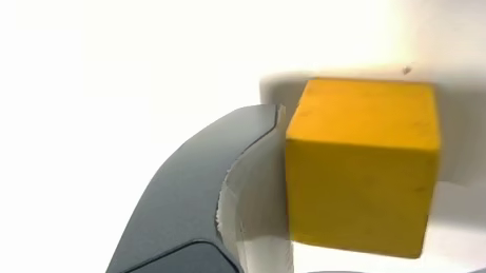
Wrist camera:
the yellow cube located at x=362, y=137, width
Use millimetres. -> 37 mm
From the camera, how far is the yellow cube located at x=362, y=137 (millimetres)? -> 103 mm
